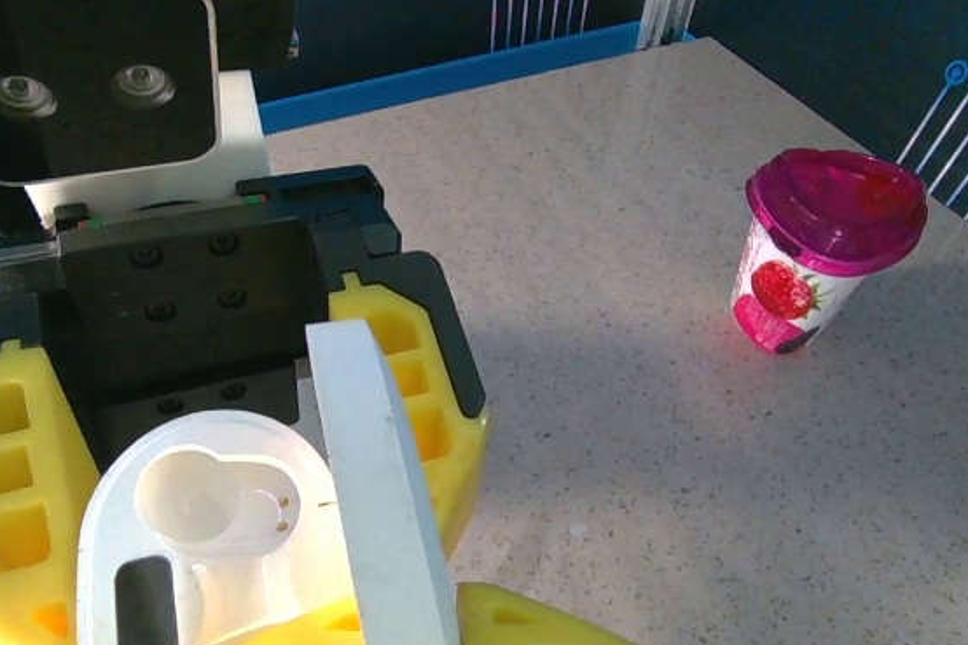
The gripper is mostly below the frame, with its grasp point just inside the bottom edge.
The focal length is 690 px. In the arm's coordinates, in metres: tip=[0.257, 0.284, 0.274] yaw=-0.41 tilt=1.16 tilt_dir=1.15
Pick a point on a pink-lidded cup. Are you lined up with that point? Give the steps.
Pink-lidded cup: at (841, 214)
Spot straight below the gripper: (428, 622)
Error right in the picture ≈ 0.236 m
Error up in the picture ≈ 0.277 m
Picture right, in the arm's axes = (cos(yaw), sin(yaw)) = (cos(-0.41), sin(-0.41)) = (0.917, -0.399)
Picture up, in the arm's axes = (-sin(yaw), cos(yaw)) = (0.399, 0.917)
Move = error right × picture right + error up × picture up = 0.236 × (0.917, -0.399) + 0.277 × (0.399, 0.917) = (0.327, 0.160) m
New position = tip + move = (0.257, 0.284) + (0.327, 0.160) = (0.584, 0.444) m
Length of the move = √(0.327² + 0.160²) = 0.364 m
Lined up (within 0.02 m)? 0.364 ≥ 0.02, so no
